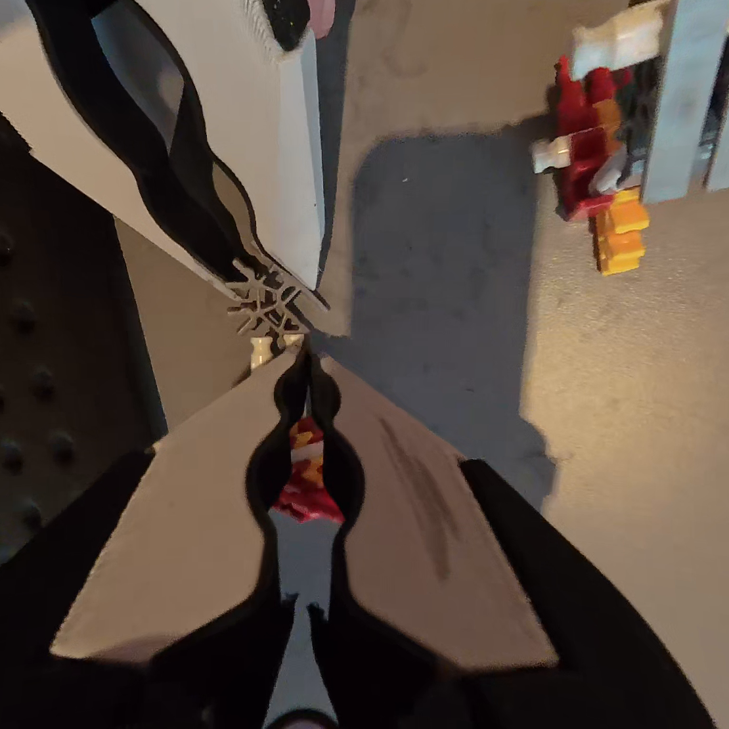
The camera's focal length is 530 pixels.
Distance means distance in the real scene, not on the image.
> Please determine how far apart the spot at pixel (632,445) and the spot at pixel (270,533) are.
They're about 10.6 centimetres apart.
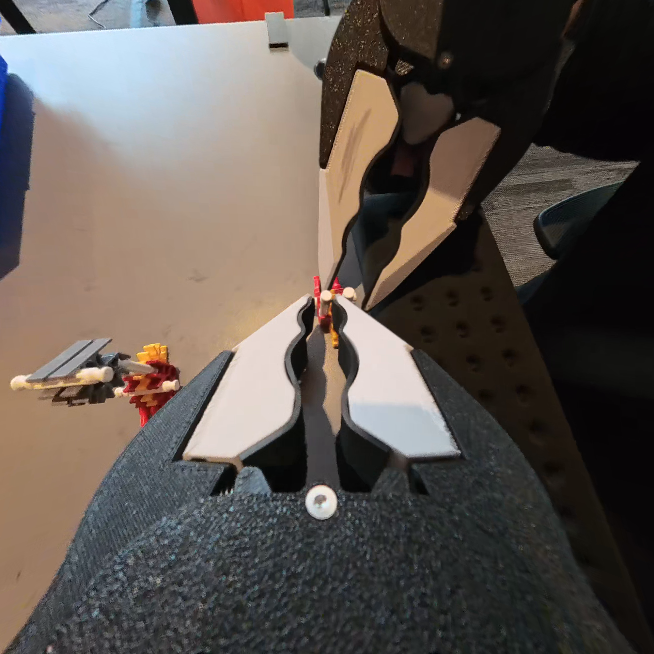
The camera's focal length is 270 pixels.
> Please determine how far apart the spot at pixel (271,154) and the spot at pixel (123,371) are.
They're about 19.7 centimetres apart.
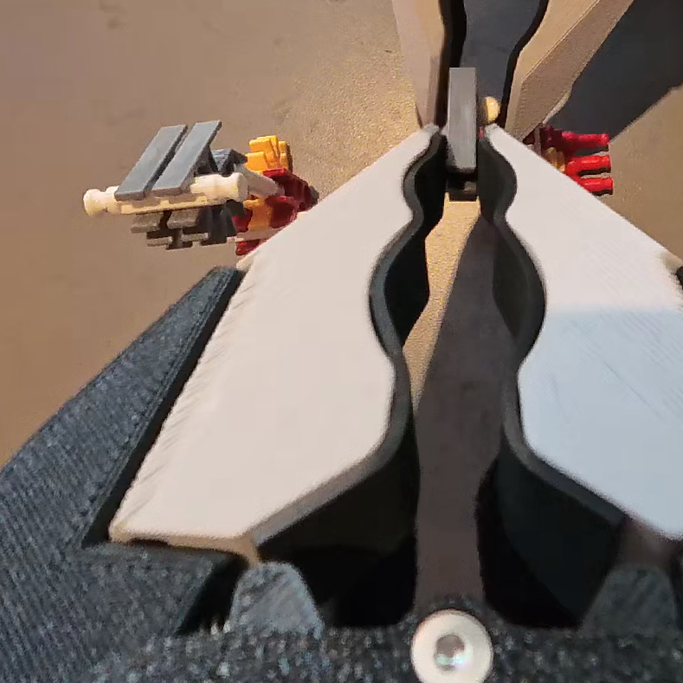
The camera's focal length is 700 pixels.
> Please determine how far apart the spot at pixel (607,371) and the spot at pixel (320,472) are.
They're about 3.3 centimetres apart.
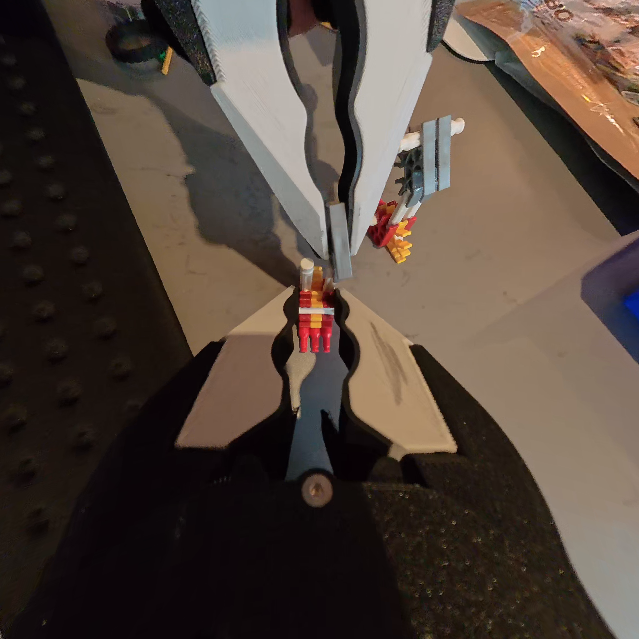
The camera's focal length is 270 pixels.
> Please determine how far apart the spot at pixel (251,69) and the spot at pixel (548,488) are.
They're about 22.3 centimetres apart.
